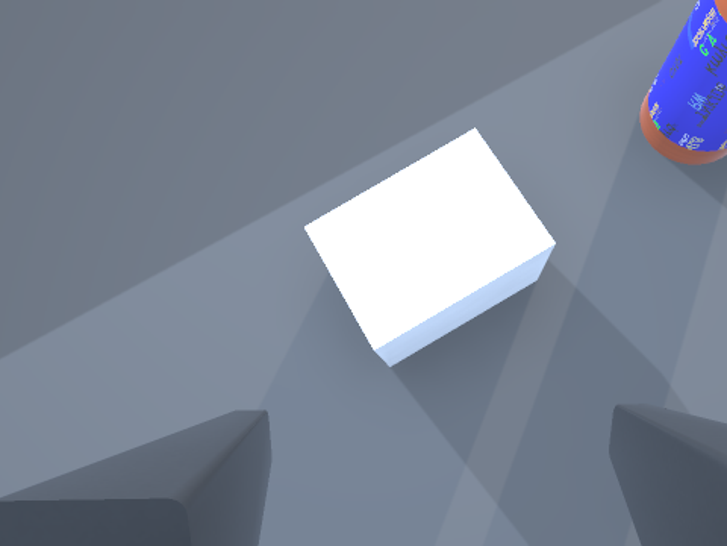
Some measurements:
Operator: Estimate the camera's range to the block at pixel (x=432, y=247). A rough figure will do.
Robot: 25cm
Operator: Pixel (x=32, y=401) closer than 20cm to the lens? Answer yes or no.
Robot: No
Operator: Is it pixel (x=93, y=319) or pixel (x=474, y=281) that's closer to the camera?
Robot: Pixel (x=474, y=281)
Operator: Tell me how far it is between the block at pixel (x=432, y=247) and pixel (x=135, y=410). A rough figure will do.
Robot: 17cm
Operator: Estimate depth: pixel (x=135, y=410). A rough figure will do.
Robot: 31cm
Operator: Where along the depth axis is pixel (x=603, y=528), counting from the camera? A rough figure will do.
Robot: 27cm
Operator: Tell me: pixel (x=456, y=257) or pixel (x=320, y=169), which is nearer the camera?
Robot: Pixel (x=456, y=257)
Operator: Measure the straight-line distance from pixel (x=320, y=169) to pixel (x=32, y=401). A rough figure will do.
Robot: 19cm
